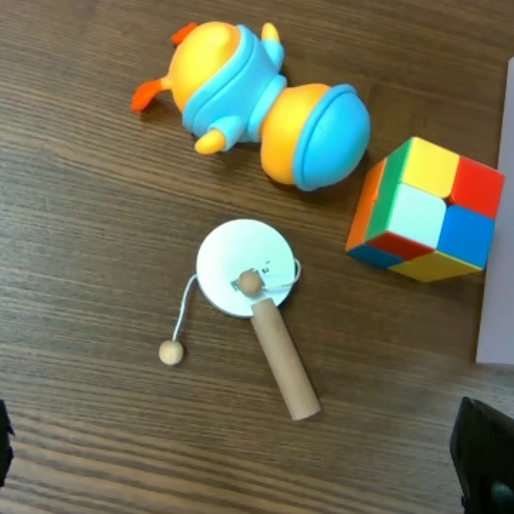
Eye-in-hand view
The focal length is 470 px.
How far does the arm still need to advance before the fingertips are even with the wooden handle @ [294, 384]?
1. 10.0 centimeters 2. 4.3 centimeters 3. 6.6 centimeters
1. 10.0 centimeters

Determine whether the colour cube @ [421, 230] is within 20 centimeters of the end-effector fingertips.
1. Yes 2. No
1. Yes

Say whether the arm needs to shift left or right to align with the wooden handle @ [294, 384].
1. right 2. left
1. right

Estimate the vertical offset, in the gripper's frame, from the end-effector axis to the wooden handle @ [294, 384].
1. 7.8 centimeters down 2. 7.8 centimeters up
1. 7.8 centimeters down

